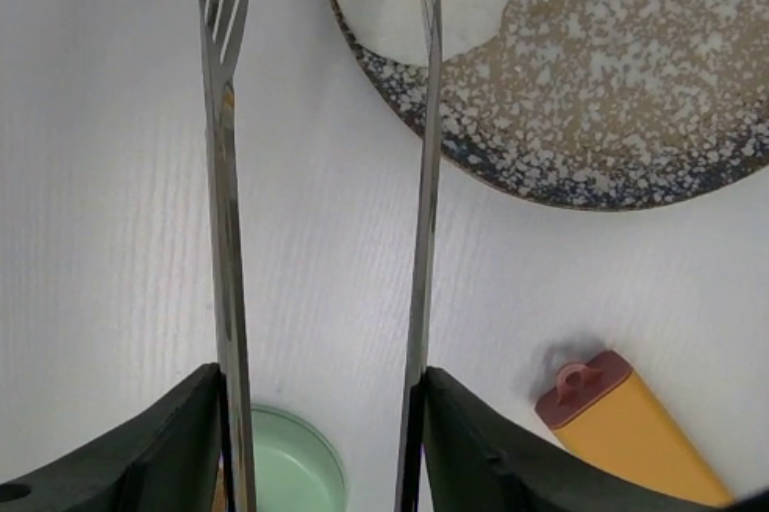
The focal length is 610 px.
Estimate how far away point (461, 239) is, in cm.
29.5
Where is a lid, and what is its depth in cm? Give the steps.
Position in the image: (583, 384)
Endpoints: (539, 414), (619, 354)
Apparent span = √((619 - 539)² + (414 - 354)²) = 100 px
Actual span ≈ 5.0 cm
Distance from the camera = focal length × actual span / apparent span = 610 × 5.0 / 100 = 30.5 cm
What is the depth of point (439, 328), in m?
0.309
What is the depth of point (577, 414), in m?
0.299
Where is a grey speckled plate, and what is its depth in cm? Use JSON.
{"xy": [655, 66], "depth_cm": 26.7}
